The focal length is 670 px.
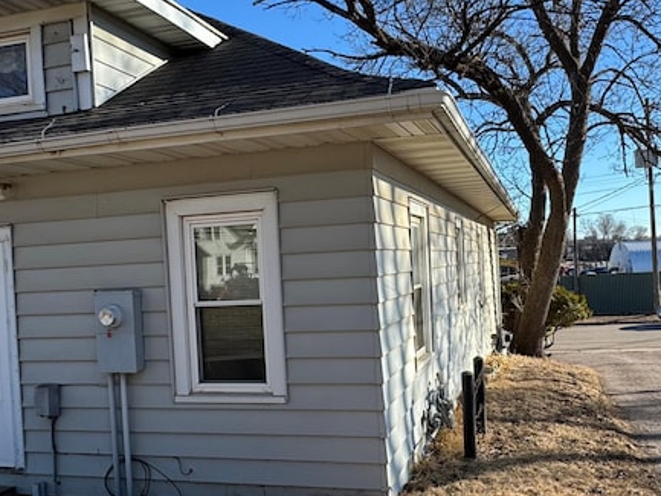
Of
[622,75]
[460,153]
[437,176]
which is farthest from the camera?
[622,75]

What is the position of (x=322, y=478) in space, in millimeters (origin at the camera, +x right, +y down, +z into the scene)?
(-54, 1653, 4753)

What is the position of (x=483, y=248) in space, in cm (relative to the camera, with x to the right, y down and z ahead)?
(309, 0, 1338)

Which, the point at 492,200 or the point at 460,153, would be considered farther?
the point at 492,200

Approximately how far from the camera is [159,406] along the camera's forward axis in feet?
17.0

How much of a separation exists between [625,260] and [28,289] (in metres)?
47.0

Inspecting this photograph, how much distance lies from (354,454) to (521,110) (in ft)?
33.1

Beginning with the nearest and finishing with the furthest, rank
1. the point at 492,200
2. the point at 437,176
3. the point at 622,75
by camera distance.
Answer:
the point at 437,176 < the point at 492,200 < the point at 622,75

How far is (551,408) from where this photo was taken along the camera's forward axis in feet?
25.9

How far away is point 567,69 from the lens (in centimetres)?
1298

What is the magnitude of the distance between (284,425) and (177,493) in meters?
1.06

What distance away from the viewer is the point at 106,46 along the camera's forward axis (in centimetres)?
607

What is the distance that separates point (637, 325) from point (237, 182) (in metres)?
24.9

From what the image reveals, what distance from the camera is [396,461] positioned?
4884 mm

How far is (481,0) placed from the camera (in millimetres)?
11249

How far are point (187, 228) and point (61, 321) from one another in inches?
51.2

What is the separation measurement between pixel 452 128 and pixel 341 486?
2.64 m

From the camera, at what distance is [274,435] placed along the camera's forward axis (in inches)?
192

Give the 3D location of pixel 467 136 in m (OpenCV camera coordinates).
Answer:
(1.07, -0.86, 5.17)

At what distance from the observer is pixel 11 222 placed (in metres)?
5.64

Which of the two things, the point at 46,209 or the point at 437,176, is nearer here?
the point at 46,209

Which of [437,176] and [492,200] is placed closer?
[437,176]

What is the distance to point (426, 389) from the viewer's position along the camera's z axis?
6.42 m
